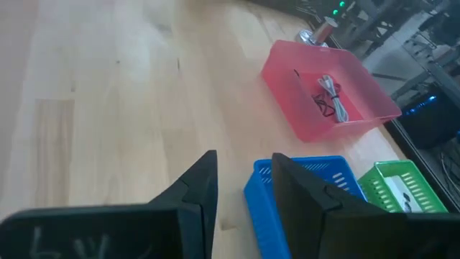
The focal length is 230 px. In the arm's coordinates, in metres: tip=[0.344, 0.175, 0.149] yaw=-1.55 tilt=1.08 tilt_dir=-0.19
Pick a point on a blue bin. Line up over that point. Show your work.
Blue bin: at (329, 167)
Where the gripper would land: (178, 245)
Error right in the picture ≈ 0.189 m
Error up in the picture ≈ 0.107 m
Picture right, in the arm's axes = (cos(yaw), sin(yaw)) = (cos(-1.55), sin(-1.55)) = (0.021, -1.000)
Picture up, in the arm's axes = (-sin(yaw), cos(yaw)) = (1.000, 0.021)
Move = error right * picture right + error up * picture up = 0.189 * (0.021, -1.000) + 0.107 * (1.000, 0.021) = (0.111, -0.187) m
New position = tip + move = (0.344, 0.175) + (0.111, -0.187) = (0.455, -0.012) m
Length of the move = sqrt(0.111^2 + (-0.187)^2) = 0.217 m
Lined up before the move (within 0.02 m)? 0.217 >= 0.02, so no
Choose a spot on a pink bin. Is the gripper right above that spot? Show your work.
Pink bin: at (296, 57)
Where the gripper would land: (178, 245)
Error right in the picture ≈ 0.183 m
Error up in the picture ≈ 0.357 m
Picture right, in the arm's axes = (cos(yaw), sin(yaw)) = (cos(-1.55), sin(-1.55)) = (0.021, -1.000)
Picture up, in the arm's axes = (-sin(yaw), cos(yaw)) = (1.000, 0.021)
Move = error right * picture right + error up * picture up = 0.183 * (0.021, -1.000) + 0.357 * (1.000, 0.021) = (0.361, -0.176) m
New position = tip + move = (0.344, 0.175) + (0.361, -0.176) = (0.705, -0.001) m
Length of the move = sqrt(0.361^2 + (-0.176)^2) = 0.402 m
Lined up (within 0.02 m)? 0.402 >= 0.02, so no
